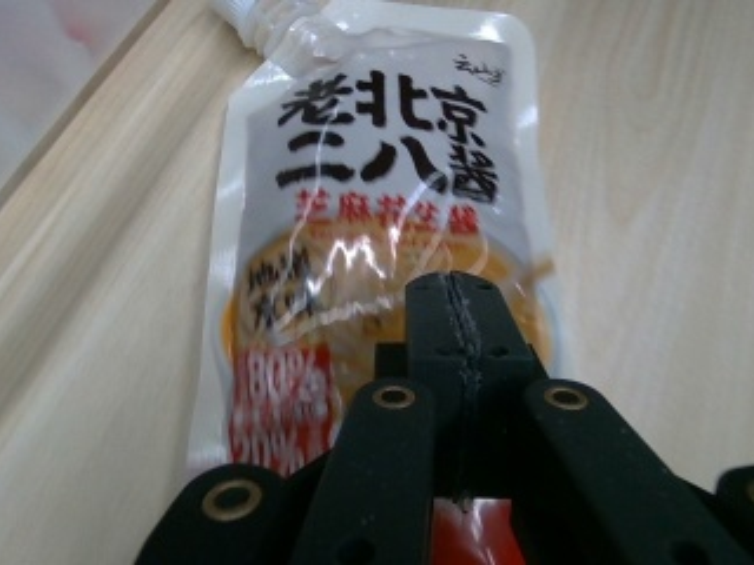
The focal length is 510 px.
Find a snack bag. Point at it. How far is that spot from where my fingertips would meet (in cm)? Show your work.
Where the fingertips would meet: at (449, 312), depth ≈ 11.2 cm
Snack bag: at (380, 180), depth ≈ 12.1 cm
Forward = object depth - fingertip depth = 12.1 - 11.2 = 0.9 cm
Right of the fingertips ≈ -1.5 cm
Down from the fingertips ≈ -3.1 cm
Total distance = √(forward² + right² + down²) = √(0.9² + (-1.5)² + (-3.1)²) = 3.6 cm
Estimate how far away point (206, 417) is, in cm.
11.6
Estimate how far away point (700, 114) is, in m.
0.177
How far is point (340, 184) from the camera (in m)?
0.119
